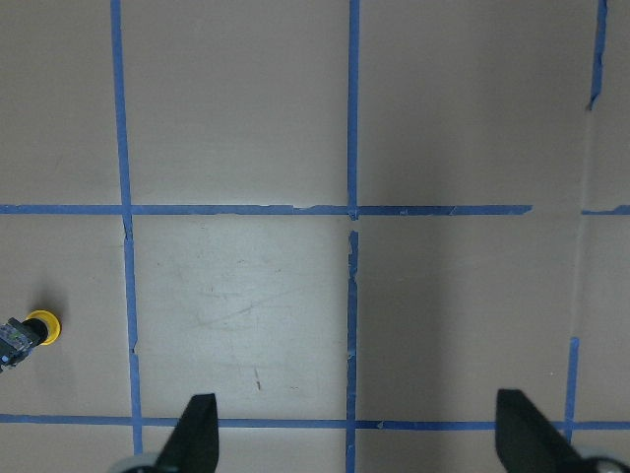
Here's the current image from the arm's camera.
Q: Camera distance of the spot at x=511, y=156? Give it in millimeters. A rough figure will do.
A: 471
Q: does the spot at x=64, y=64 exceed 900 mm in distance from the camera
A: No.
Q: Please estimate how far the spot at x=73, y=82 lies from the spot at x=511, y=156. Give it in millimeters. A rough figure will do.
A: 458
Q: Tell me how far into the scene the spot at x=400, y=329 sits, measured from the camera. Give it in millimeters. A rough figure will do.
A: 497
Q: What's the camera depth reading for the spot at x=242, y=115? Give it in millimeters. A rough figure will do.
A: 471
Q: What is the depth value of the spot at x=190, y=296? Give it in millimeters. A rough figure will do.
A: 497
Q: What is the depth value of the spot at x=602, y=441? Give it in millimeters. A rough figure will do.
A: 509
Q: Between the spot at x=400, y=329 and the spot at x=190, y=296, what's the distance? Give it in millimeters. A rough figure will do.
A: 231
